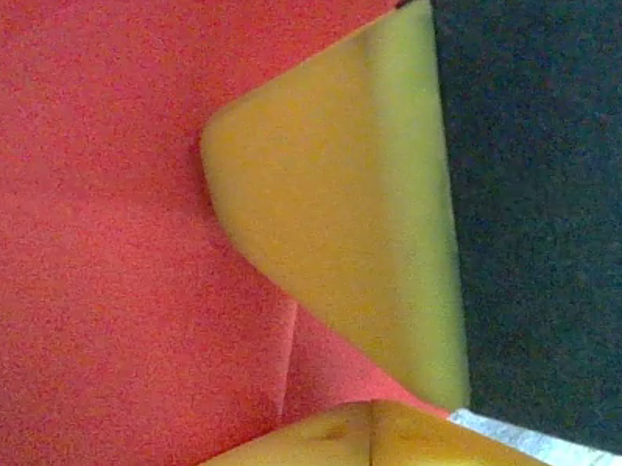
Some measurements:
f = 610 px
**Question:** For the log: distance between point [131, 197] and the paper at [55, 220]?
**Answer:** 9 millimetres

**Question:** Give an estimate of the distance between point [272, 28] and point [286, 334].
**Answer:** 44 millimetres

**Question:** the paper at [55, 220] further than 200 millimetres from cam
Return a boolean.
**Answer:** false

**Question:** depth of point [234, 303]
**Answer:** 86 millimetres

**Question:** Is distance camera to point [247, 81] smaller than 200 millimetres? Return a boolean.
**Answer:** true

**Question:** depth from camera for point [284, 270]
**Answer:** 68 millimetres

